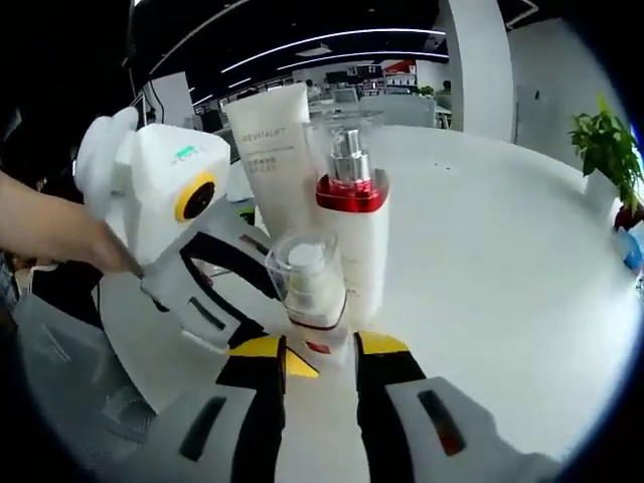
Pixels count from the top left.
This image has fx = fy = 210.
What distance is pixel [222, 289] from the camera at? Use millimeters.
It's 238 millimeters away.
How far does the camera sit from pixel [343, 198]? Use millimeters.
About 106 millimeters from the camera.
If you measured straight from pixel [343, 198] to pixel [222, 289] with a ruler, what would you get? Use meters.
Straight line: 0.205 meters.
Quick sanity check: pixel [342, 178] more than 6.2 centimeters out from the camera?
Yes.
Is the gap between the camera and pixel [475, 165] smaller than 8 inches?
No.
